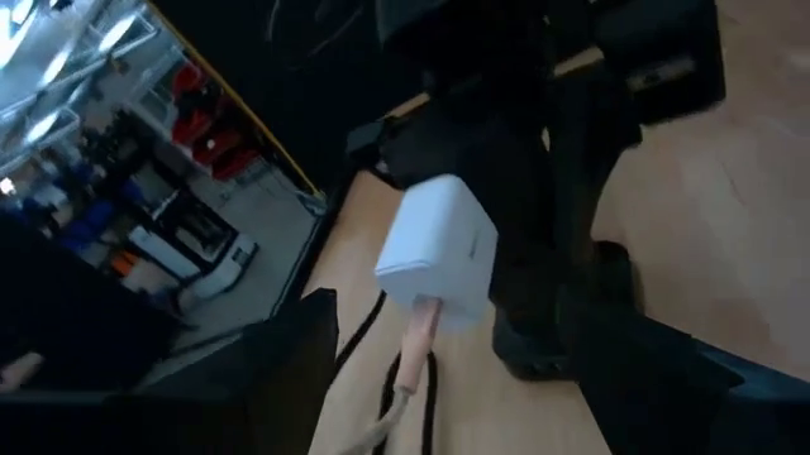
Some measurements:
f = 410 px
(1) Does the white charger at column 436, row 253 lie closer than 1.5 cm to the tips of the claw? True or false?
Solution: false
